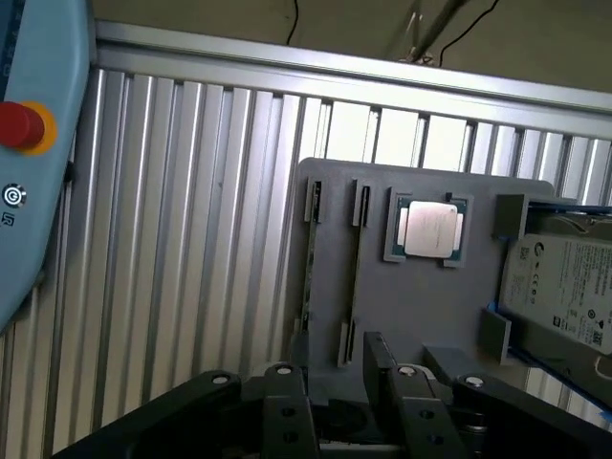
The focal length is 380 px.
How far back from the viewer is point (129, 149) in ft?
0.999

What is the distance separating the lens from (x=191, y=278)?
1.023 feet

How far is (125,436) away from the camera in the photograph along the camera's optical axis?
3.01 inches

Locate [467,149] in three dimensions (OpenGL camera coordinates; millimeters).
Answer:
(133, 69, -308)

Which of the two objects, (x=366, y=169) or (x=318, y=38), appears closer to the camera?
(x=366, y=169)

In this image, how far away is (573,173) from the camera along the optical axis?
0.308 metres

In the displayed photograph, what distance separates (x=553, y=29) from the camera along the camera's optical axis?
1.127 meters

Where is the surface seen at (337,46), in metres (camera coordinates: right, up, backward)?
(0.096, 0.565, -1.128)

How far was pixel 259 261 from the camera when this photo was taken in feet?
1.026

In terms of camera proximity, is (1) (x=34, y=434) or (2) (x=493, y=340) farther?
(1) (x=34, y=434)

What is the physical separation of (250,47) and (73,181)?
181mm

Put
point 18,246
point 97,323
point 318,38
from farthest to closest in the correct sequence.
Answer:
1. point 318,38
2. point 97,323
3. point 18,246

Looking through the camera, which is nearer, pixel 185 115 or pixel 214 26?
pixel 185 115

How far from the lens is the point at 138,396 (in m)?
0.318

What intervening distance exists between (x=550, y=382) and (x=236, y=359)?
0.271 metres

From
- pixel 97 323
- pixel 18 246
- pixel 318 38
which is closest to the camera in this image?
pixel 18 246

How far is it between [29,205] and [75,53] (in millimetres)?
111

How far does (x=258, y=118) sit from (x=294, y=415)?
0.259 meters

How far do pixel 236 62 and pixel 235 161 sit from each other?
0.080 meters

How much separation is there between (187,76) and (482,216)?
0.261 m

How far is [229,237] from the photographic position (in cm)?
31.0

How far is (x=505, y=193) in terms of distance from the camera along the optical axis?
30.0 centimetres

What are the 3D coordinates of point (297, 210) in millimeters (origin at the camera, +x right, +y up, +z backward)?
(-6, 19, -304)
